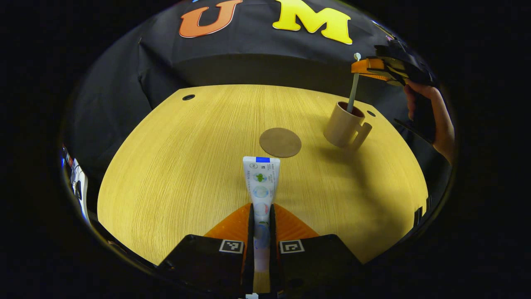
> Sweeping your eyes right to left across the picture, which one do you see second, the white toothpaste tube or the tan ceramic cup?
the white toothpaste tube
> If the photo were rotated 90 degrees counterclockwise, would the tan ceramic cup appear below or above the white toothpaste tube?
above
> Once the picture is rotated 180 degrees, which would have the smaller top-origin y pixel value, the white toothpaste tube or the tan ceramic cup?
the white toothpaste tube
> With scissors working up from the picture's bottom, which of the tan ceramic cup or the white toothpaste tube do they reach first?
the white toothpaste tube
